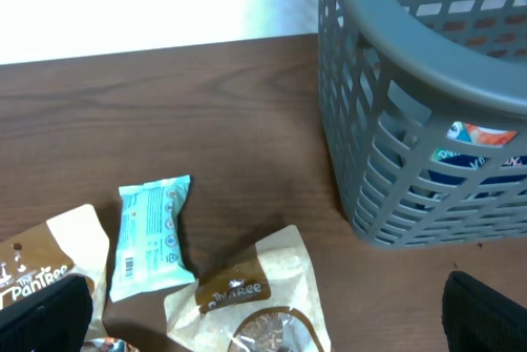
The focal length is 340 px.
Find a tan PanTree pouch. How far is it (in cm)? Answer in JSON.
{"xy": [245, 316], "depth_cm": 29.4}
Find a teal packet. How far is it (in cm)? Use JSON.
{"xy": [149, 270], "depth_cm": 33.7}
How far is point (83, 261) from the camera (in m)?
0.337
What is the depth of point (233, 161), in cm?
43.5
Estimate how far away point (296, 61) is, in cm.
52.3
